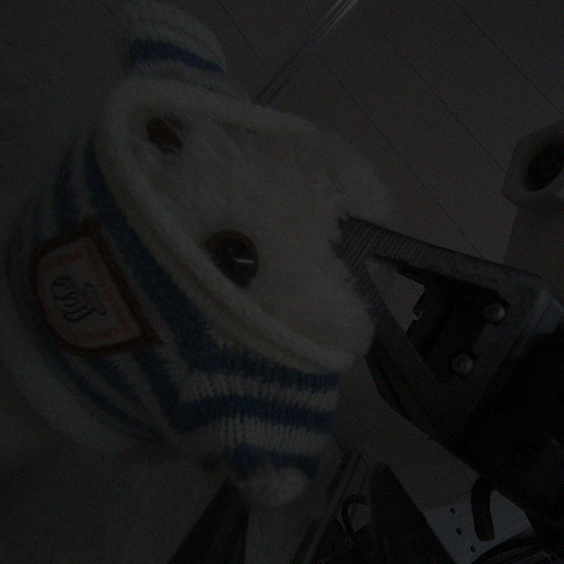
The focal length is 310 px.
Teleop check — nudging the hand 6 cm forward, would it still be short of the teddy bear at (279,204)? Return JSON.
{"value": false}
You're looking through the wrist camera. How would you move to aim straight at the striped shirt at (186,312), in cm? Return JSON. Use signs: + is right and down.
{"right_cm": -3, "down_cm": -5}
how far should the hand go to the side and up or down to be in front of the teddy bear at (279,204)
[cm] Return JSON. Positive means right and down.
{"right_cm": -1, "down_cm": -7}
